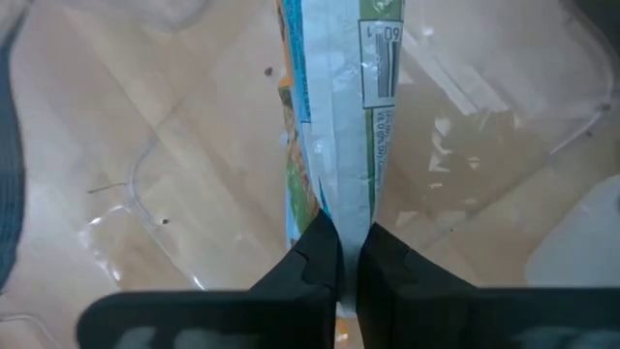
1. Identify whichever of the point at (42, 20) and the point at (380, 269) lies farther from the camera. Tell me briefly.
Farther: the point at (42, 20)
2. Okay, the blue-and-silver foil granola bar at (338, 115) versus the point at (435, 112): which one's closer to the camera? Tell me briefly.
Looks like the blue-and-silver foil granola bar at (338, 115).
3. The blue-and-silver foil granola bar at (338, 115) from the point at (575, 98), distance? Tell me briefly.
Around 12.3 cm, point to point.
